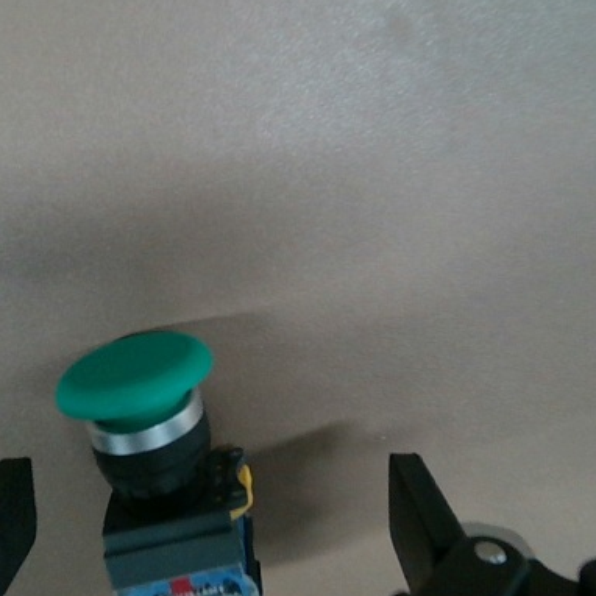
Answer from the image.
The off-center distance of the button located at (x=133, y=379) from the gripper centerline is 17 millimeters to the left.
